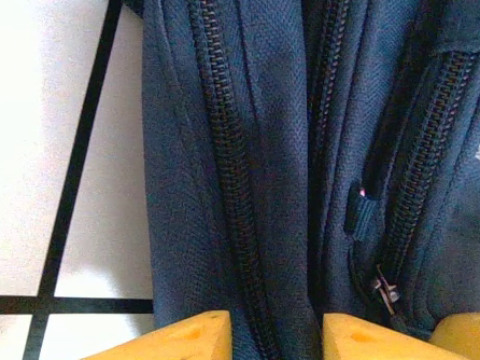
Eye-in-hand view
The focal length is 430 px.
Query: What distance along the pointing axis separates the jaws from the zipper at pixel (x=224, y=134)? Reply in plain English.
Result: 1.9 centimeters from the fingertips.
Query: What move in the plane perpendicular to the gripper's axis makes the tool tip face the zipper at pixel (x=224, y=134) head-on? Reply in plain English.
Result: 1.2 centimeters to the left and 4.0 centimeters up, then it's aligned.
